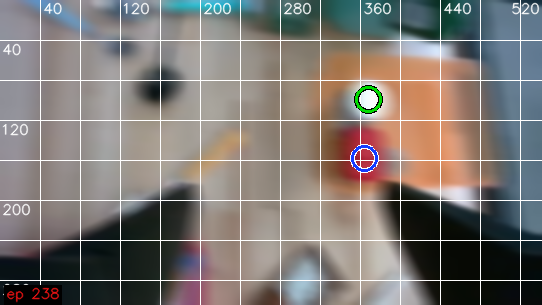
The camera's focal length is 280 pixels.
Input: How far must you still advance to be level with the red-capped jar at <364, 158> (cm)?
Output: Approx. 20.9 cm
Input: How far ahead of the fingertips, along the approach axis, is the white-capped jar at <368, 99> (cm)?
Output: Approx. 21.8 cm
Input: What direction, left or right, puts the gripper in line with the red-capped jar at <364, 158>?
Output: Right
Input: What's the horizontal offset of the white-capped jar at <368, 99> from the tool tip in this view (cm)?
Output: 10.2 cm to the right
